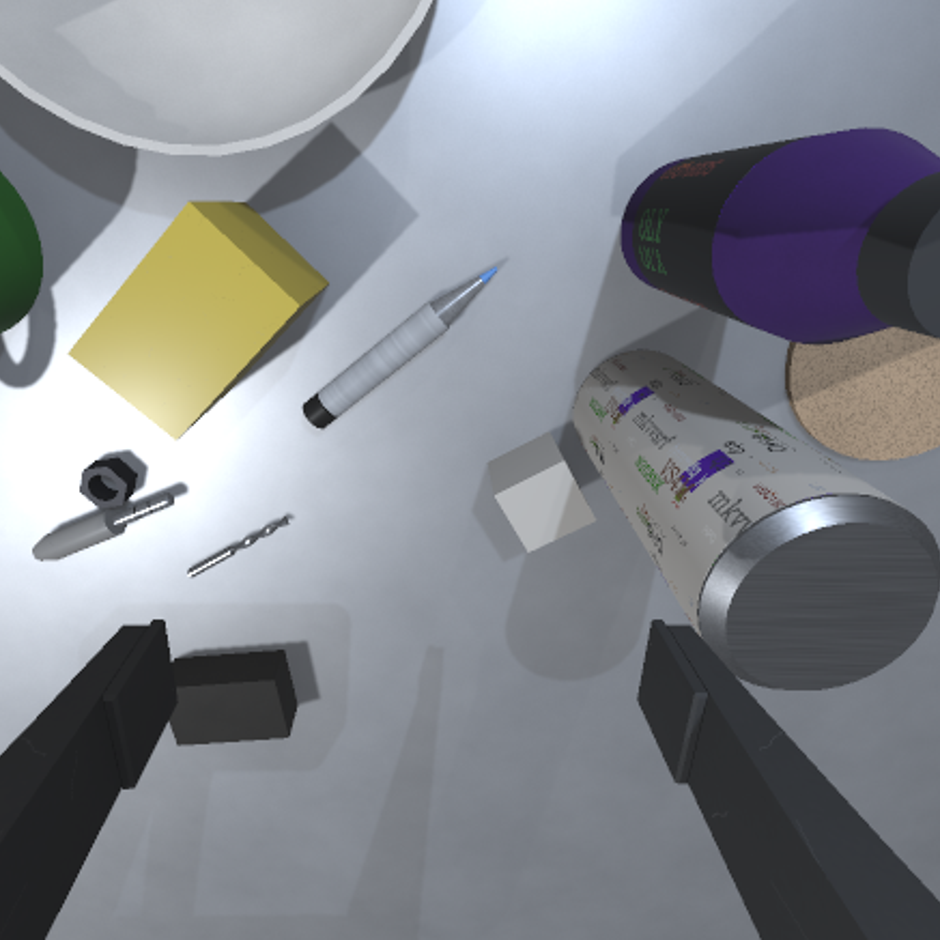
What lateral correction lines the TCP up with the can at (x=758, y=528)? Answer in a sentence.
The off-center distance of the can at (x=758, y=528) from the gripper centerline is 7.3 centimeters to the right.
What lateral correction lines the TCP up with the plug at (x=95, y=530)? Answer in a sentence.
The off-center distance of the plug at (x=95, y=530) from the gripper centerline is 14.4 centimeters to the left.
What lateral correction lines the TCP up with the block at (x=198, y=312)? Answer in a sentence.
The off-center distance of the block at (x=198, y=312) from the gripper centerline is 6.7 centimeters to the left.
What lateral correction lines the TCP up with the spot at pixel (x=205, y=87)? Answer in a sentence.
The off-center distance of the spot at pixel (x=205, y=87) from the gripper centerline is 6.9 centimeters to the left.
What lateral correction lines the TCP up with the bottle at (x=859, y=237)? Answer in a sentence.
The off-center distance of the bottle at (x=859, y=237) from the gripper centerline is 8.9 centimeters to the right.
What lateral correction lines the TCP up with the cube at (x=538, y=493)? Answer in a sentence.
The off-center distance of the cube at (x=538, y=493) from the gripper centerline is 5.0 centimeters to the right.
